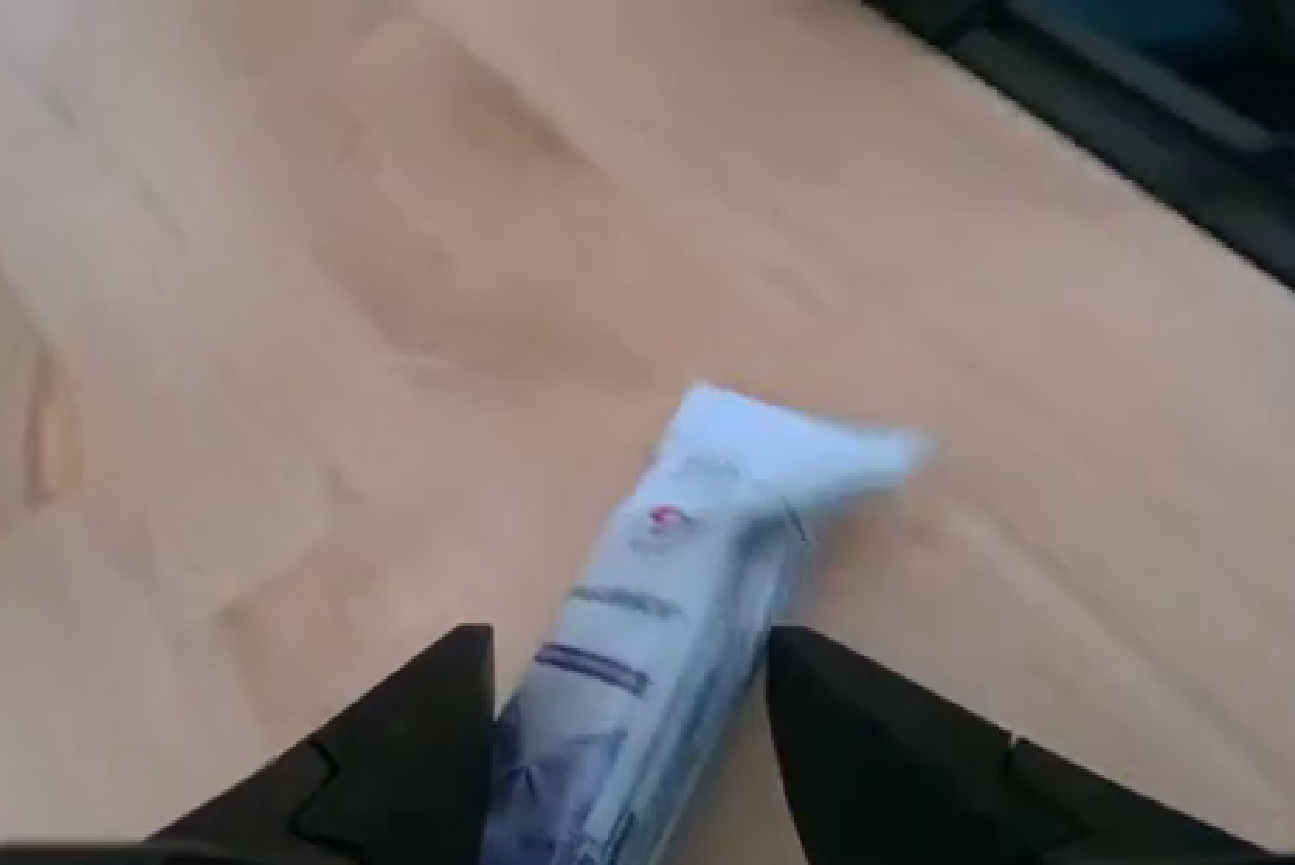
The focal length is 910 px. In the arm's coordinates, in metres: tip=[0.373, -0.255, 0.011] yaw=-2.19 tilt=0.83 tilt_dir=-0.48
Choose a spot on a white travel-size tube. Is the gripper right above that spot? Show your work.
White travel-size tube: pixel (651, 655)
Going straight down, the gripper lands at: (638, 674)
Offset right in the picture ≈ 0.002 m
Offset up in the picture ≈ 0.001 m
Picture right, in the arm's axes = (cos(yaw), sin(yaw)) = (cos(-2.19), sin(-2.19)) = (-0.580, -0.814)
Picture up, in the arm's axes = (-sin(yaw), cos(yaw)) = (0.814, -0.580)
Move = offset right × picture right + offset up × picture up = 0.002 × (-0.580, -0.814) + 0.001 × (0.814, -0.580) = (0.000, -0.002) m
Target = tip + move = (0.373, -0.255) + (0.000, -0.002) = (0.373, -0.257) m
Distance to move = √(0.000² + (-0.002)²) = 0.002 m
Lined up (within 0.02 m)? 0.002 < 0.02, so yes
